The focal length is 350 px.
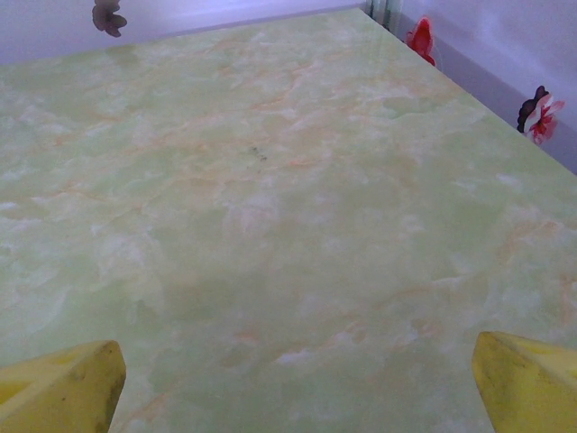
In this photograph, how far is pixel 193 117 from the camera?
0.276 m

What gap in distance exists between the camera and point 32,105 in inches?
11.51

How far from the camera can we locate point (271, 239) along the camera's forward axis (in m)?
0.196

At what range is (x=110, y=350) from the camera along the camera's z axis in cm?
8.9

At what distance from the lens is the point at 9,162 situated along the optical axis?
244 mm

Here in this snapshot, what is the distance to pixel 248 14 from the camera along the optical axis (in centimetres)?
40.5

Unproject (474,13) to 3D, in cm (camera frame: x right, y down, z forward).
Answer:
(17.2, -19.1, 32.6)

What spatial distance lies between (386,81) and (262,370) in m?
0.261

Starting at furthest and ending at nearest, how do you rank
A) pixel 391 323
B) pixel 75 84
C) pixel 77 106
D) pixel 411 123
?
1. pixel 75 84
2. pixel 77 106
3. pixel 411 123
4. pixel 391 323

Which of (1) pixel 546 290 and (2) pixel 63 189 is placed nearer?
(1) pixel 546 290

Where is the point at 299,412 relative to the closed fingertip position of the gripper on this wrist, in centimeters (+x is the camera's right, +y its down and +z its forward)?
(0.2, 4.2, 4.6)

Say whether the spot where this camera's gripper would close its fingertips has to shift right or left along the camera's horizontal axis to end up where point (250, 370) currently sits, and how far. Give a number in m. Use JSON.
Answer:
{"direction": "left", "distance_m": 0.019}

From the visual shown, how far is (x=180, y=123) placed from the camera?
271 millimetres

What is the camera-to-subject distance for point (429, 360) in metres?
0.152

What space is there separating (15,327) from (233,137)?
0.169 m

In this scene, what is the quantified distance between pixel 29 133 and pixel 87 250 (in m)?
0.141

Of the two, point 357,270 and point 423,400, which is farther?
point 357,270

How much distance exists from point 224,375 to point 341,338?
0.175ft

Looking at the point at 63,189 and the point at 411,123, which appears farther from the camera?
the point at 411,123

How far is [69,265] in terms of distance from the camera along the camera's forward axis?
0.187 metres

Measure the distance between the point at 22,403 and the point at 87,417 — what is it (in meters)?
0.021

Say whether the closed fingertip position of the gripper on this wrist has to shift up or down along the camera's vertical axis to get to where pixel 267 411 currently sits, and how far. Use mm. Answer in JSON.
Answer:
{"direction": "down", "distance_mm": 42}

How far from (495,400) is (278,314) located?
99 millimetres

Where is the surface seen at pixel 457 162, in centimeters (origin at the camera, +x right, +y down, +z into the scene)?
(11.2, -3.7, 23.5)

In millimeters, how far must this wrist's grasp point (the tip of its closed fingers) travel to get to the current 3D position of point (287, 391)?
63

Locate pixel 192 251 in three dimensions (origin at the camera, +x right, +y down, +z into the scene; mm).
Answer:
(-54, 19, 192)

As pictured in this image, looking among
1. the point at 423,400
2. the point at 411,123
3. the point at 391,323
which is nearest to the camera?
the point at 423,400
